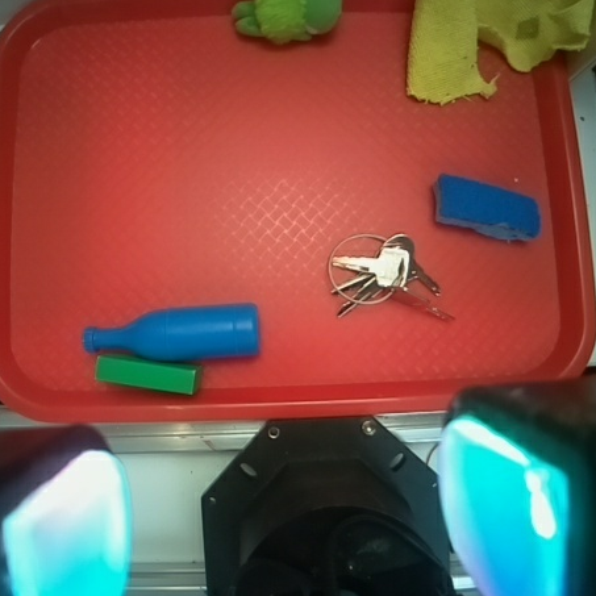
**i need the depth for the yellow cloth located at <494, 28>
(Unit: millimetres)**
285

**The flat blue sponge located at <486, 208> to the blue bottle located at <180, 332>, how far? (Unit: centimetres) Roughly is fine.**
20

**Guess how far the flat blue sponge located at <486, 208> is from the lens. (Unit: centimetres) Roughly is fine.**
27

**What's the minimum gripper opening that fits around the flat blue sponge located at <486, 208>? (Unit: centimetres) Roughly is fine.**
3

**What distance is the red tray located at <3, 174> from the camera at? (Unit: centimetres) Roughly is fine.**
28

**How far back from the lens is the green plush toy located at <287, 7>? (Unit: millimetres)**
267

